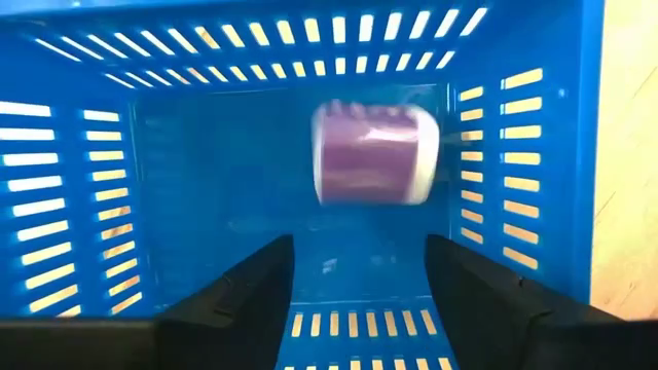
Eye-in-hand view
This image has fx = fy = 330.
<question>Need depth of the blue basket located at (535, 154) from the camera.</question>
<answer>8.6 cm.</answer>
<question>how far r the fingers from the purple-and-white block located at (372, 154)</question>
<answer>3.1 cm.</answer>
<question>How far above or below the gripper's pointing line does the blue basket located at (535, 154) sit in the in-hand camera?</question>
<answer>3.4 cm up.</answer>
